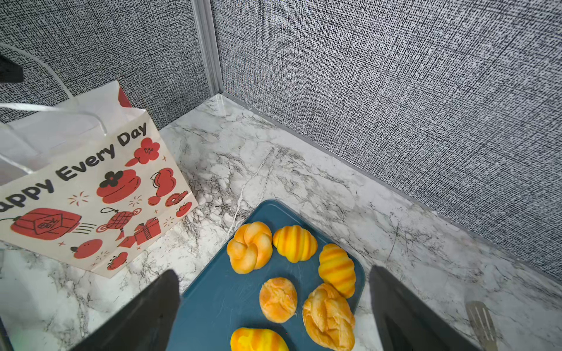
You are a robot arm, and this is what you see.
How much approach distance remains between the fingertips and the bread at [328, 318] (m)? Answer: 0.129
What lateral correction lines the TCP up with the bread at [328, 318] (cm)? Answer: 9.1 right
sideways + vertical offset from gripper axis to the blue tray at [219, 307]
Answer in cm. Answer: 10.2 left / 28.7 down
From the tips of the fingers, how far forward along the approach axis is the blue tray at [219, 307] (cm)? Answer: 15.6
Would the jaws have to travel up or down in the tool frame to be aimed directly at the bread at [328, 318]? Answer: down
